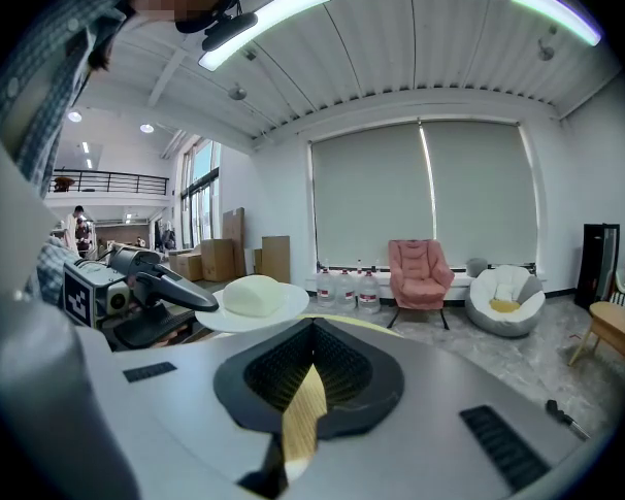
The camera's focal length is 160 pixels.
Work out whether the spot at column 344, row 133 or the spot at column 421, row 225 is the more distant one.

The spot at column 344, row 133.

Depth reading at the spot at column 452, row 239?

5.2 ft.

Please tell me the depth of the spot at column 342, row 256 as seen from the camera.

7.5 ft.

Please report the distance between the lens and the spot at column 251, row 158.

9.0 ft.

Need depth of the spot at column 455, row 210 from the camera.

5.0 ft.

